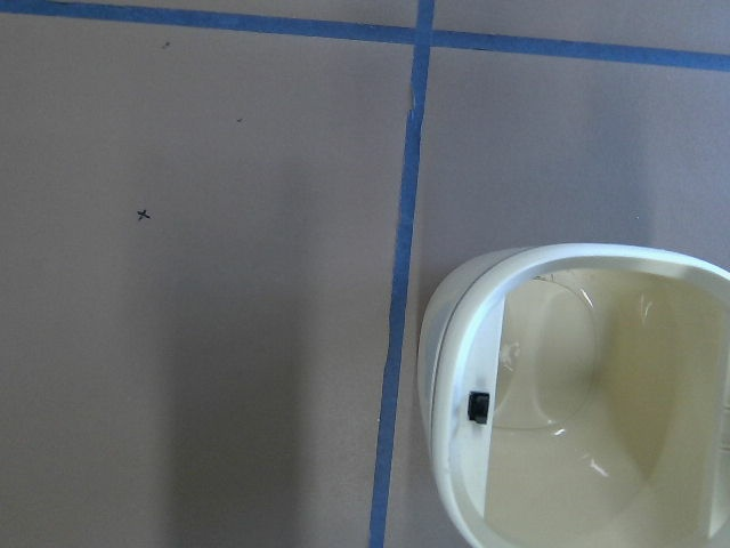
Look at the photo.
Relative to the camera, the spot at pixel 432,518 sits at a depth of 34cm.
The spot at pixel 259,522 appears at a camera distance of 34cm.
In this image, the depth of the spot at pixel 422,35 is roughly 33cm.
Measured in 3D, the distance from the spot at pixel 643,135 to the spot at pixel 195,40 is 29cm.
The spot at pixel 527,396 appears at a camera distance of 33cm.
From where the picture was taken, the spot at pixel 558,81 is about 33cm away.
